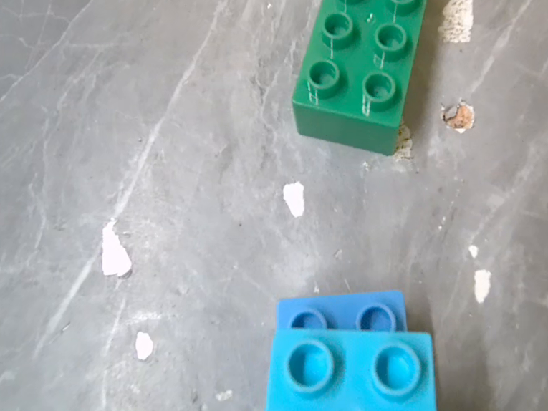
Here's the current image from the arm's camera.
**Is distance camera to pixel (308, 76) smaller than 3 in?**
Nope

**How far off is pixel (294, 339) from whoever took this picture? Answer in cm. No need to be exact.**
Around 10 cm.

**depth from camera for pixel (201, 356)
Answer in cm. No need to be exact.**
The camera is 14 cm from pixel (201, 356).

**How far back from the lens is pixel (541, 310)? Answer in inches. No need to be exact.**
Roughly 5 in from the viewpoint.

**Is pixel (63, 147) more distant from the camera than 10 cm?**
Yep

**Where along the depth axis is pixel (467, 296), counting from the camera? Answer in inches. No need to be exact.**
5 in.

